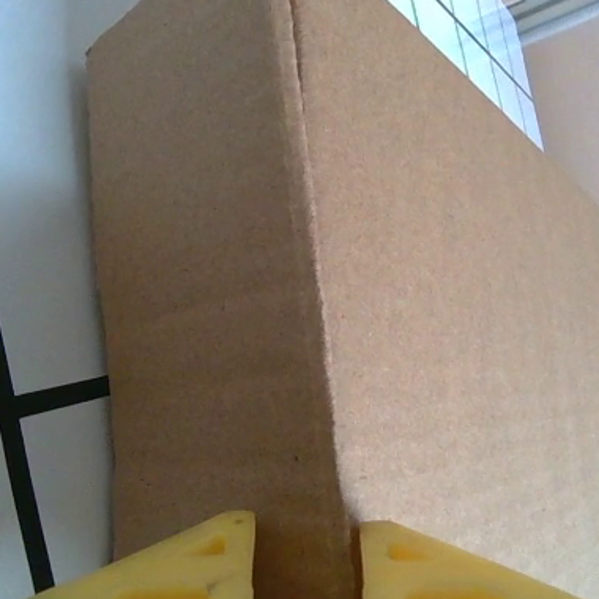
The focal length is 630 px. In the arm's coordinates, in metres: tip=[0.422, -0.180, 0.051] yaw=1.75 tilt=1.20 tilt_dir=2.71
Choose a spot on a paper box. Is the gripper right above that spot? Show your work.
Paper box: at (454, 306)
Where the gripper would land: (116, 556)
Offset right in the image: about 0.033 m
Offset up in the image: about 0.049 m
Image right, in the arm's axes = (cos(yaw), sin(yaw)) = (cos(1.75), sin(1.75)) = (-0.178, 0.984)
Image up, in the arm's axes = (-sin(yaw), cos(yaw)) = (-0.984, -0.178)
Move = offset right * image right + offset up * image up = 0.033 * (-0.178, 0.984) + 0.049 * (-0.984, -0.178) = (-0.054, 0.024) m
Goal = tip + move = (0.422, -0.180) + (-0.054, 0.024) = (0.368, -0.156) m
Distance to move = sqrt((-0.054)^2 + 0.024^2) = 0.059 m
Lined up (within 0.02 m)? 0.059 >= 0.02, so no
